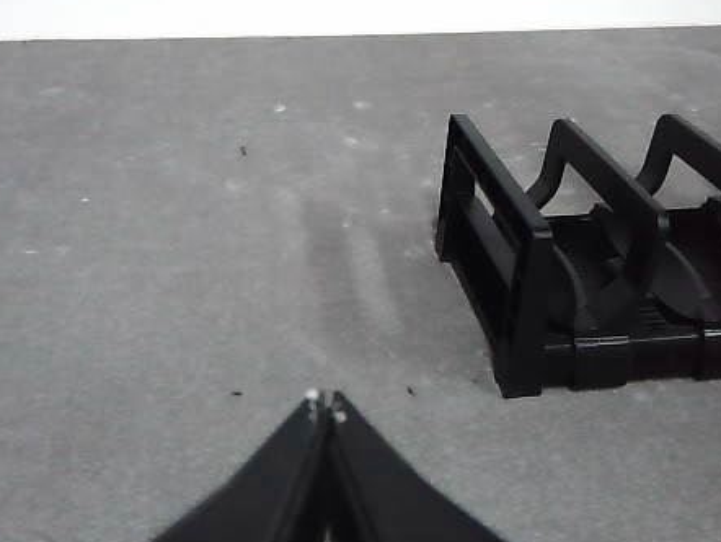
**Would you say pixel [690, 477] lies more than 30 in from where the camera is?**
No

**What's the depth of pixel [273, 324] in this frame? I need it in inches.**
13.5 in

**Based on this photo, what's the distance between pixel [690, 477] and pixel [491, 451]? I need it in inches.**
2.8 in

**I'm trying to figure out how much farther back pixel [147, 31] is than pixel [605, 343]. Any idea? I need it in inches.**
16.5 in

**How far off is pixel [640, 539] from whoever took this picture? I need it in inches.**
10.0 in

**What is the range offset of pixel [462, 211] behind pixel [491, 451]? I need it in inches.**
3.2 in

